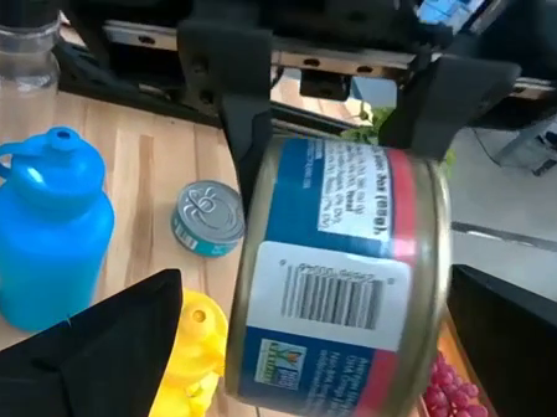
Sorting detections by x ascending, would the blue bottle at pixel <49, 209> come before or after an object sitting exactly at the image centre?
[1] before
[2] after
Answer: 1
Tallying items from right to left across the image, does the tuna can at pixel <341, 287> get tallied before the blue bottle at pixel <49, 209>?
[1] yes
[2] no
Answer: 1
